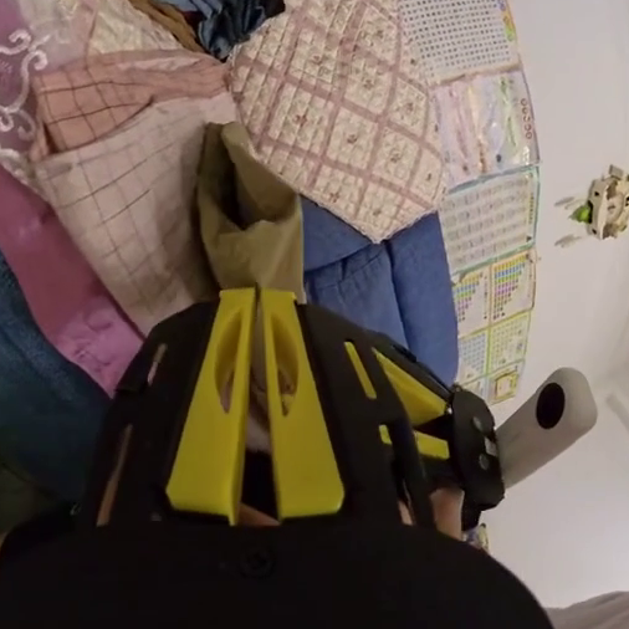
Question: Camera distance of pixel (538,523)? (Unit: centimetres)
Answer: about 373 cm

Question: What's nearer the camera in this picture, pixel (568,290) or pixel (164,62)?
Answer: pixel (164,62)

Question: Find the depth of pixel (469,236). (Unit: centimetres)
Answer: about 271 cm

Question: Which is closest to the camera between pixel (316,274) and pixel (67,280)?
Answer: pixel (67,280)

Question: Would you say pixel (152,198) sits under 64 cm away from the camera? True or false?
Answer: true

